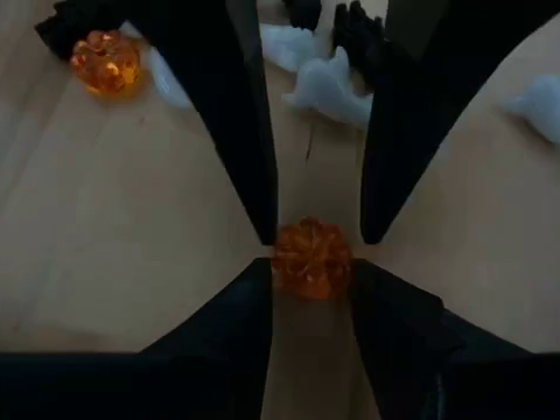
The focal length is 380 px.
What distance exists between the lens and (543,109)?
13.3 centimetres

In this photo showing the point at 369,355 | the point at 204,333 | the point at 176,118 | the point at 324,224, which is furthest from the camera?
the point at 176,118

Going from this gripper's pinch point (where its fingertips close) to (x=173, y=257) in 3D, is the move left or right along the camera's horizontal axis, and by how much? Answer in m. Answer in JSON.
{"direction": "left", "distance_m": 0.044}

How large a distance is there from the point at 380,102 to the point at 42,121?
11.8 cm

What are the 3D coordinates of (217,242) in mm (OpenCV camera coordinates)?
(-20, 10, 119)

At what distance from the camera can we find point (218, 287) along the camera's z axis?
113 mm

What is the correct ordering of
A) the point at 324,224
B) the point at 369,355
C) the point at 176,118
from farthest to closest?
the point at 176,118
the point at 324,224
the point at 369,355

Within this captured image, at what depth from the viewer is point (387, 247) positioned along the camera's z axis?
119mm

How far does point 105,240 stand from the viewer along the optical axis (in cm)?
11.8

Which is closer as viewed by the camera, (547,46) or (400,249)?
(400,249)

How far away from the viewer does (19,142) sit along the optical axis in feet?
0.431

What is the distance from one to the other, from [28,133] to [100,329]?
76 mm

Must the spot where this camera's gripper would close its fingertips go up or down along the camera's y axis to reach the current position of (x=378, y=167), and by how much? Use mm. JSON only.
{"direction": "up", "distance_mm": 30}

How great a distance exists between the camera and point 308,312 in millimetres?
110

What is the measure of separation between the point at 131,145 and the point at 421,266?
0.105 meters

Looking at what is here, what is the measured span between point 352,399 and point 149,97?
0.398 feet

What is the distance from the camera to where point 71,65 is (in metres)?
0.134

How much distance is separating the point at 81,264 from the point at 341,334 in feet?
0.265

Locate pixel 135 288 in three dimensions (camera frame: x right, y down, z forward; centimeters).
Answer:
(-4.3, 2.3, 11.2)

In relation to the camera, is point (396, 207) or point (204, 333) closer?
point (204, 333)

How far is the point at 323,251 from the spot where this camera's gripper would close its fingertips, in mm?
9

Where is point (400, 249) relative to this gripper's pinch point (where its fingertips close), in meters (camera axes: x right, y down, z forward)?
(0.027, -0.008, 0.010)

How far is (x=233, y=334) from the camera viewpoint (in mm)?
63

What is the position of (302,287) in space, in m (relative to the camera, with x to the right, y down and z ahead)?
(0.007, 0.022, 0.108)

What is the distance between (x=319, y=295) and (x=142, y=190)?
0.218ft

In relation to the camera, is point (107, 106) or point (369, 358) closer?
point (369, 358)

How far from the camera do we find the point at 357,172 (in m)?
0.129
